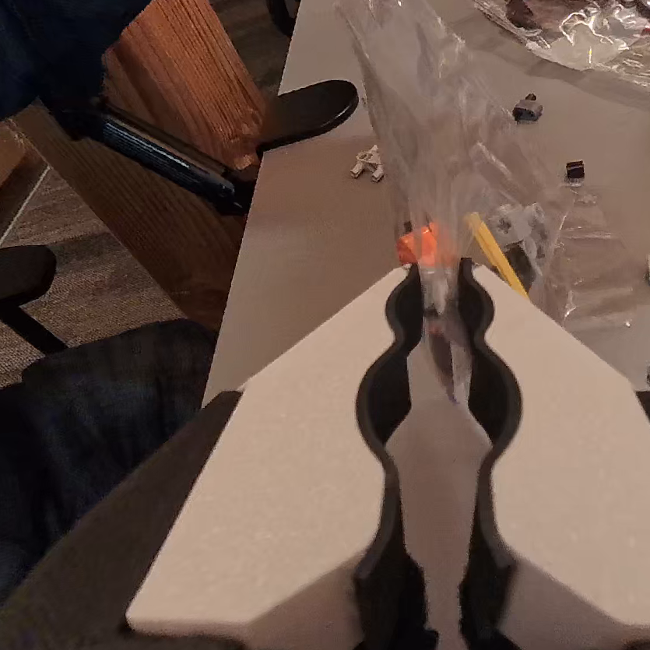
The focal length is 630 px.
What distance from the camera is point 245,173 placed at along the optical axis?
1.608 feet

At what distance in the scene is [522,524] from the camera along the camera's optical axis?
0.071m

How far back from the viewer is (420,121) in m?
0.149

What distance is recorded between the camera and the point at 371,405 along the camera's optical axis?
0.308ft

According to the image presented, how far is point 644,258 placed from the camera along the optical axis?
242 mm

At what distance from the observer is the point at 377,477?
0.260 feet

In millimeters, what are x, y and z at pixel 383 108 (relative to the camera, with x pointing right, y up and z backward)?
(16, 52, -152)

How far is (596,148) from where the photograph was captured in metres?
0.298

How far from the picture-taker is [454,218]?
14.9 cm

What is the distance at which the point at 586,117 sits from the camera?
0.316 meters

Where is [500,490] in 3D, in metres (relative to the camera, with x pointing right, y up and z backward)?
(0.022, -0.021, -0.075)
